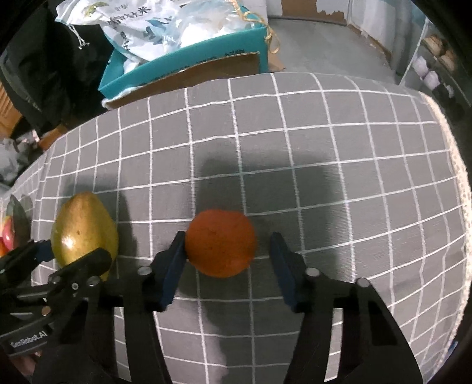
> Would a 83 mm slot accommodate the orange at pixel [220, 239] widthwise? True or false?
True.
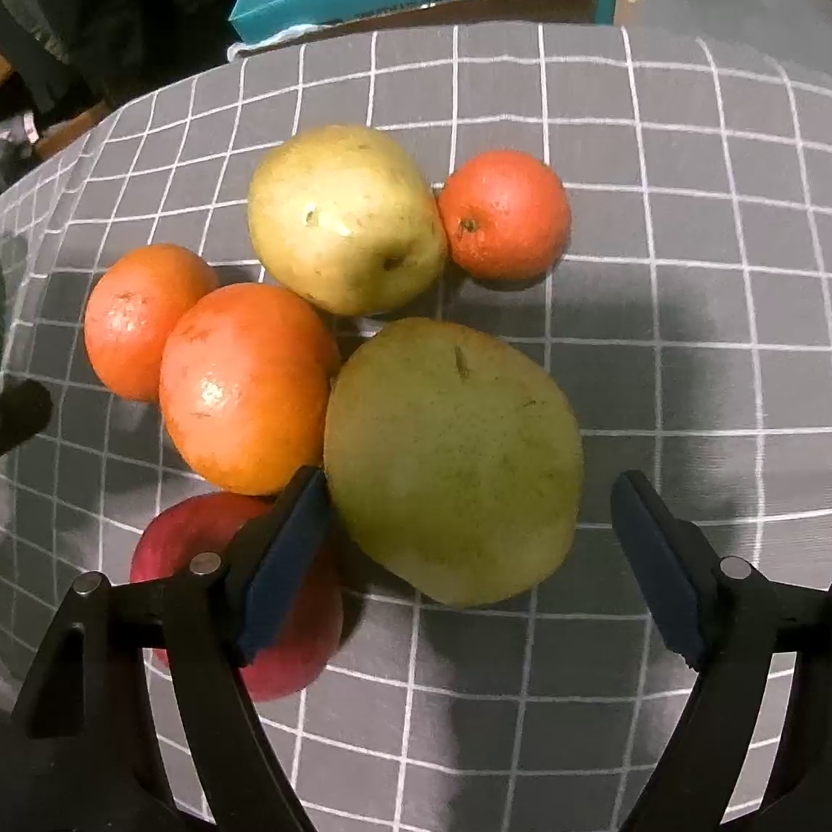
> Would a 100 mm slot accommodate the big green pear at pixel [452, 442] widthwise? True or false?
True.
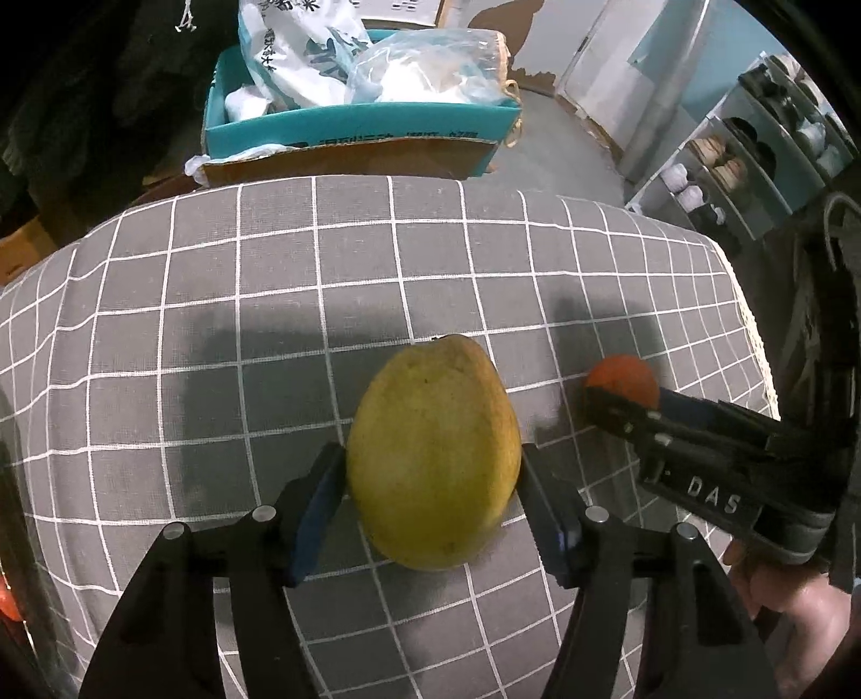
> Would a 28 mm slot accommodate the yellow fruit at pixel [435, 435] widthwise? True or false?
False.
